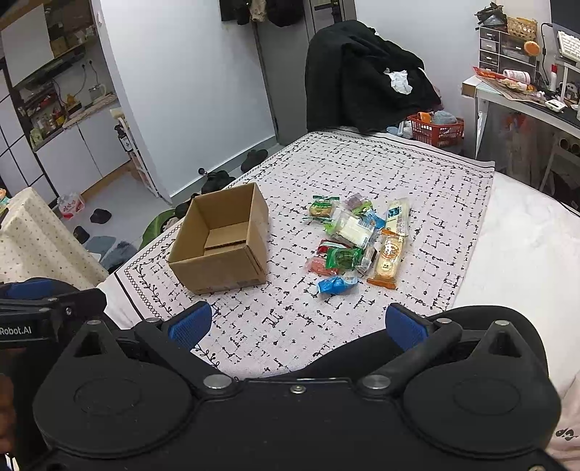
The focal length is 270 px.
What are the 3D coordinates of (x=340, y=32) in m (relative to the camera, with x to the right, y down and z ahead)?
(0.143, -0.693, 0.704)

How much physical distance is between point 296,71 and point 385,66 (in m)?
0.828

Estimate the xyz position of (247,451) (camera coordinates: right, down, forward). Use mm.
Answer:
(-9, 38, 36)

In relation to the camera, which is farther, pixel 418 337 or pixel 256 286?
pixel 256 286

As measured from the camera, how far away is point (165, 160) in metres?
1.415

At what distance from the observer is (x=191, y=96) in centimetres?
134.6

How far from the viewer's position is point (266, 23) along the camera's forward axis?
4.255ft

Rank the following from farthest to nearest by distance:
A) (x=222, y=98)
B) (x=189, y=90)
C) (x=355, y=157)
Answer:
(x=222, y=98) > (x=189, y=90) > (x=355, y=157)

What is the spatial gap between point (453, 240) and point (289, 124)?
1582 mm

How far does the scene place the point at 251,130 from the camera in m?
1.764

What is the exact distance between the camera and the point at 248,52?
1.449m

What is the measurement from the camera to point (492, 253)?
41.5 centimetres

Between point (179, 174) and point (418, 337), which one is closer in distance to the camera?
point (418, 337)

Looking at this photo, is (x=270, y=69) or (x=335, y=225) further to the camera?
(x=270, y=69)

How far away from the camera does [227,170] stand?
1.743m

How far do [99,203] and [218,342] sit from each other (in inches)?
87.48

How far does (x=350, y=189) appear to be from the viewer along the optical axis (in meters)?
0.627

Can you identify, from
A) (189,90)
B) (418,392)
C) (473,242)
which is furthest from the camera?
(189,90)

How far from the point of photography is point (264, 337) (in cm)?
39.5

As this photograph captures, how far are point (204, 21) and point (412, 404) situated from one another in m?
1.801

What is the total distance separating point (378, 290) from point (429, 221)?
19.8 centimetres

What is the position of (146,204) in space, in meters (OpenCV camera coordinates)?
(-1.052, -0.236, 1.669)

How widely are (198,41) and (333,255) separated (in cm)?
153.1
